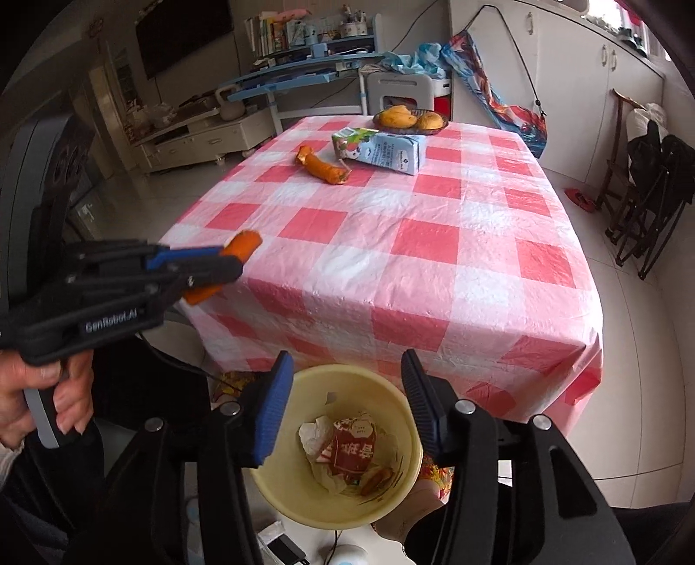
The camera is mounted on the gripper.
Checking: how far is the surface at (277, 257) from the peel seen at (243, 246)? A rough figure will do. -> 7 centimeters.
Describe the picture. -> A hand-held gripper on the left holds an orange piece beside a table with a red and white checked cloth, with a pale yellow bin holding some waste below and a room with shelves and cabinets behind.
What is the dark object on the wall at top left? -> A flat-screen TV
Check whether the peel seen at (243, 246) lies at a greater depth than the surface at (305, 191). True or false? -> False.
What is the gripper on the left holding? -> An orange, peel-like piece
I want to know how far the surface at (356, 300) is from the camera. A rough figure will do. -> 19 centimeters.
